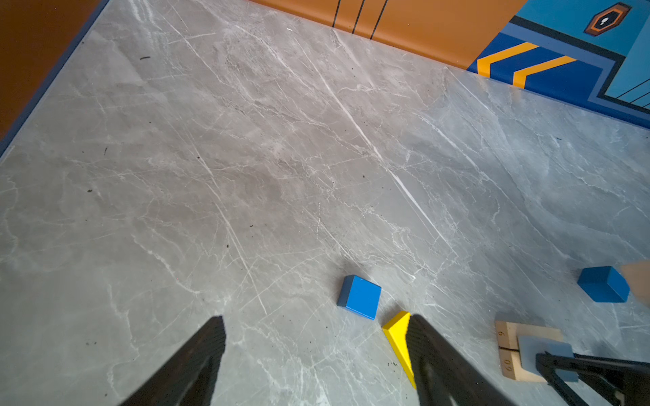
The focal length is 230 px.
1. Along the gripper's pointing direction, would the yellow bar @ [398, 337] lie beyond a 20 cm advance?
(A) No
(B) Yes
A
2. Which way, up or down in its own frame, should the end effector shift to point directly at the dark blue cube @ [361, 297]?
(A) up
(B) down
B
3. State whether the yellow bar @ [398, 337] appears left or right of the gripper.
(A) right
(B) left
A
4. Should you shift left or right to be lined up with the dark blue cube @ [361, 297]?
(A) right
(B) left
A
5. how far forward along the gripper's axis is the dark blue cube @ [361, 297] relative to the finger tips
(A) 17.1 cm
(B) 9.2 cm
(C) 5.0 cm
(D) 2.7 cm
B
